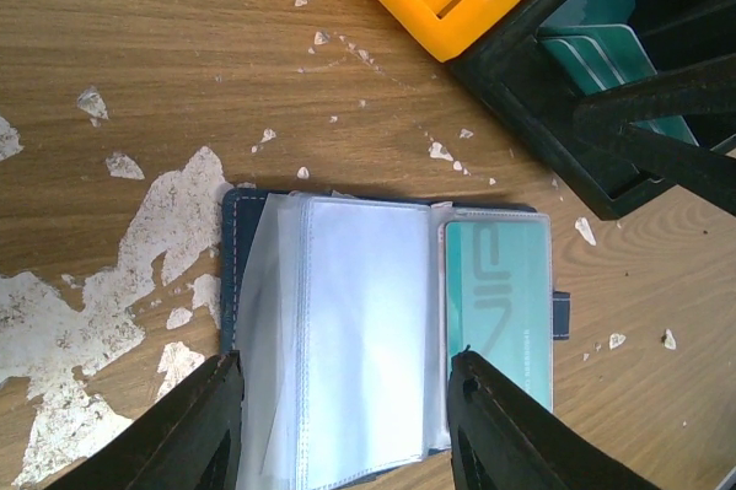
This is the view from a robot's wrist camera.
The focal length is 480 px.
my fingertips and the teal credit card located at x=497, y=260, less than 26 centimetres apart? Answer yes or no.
Yes.
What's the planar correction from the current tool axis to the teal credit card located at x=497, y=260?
Right by 6.5 centimetres, down by 3.4 centimetres.
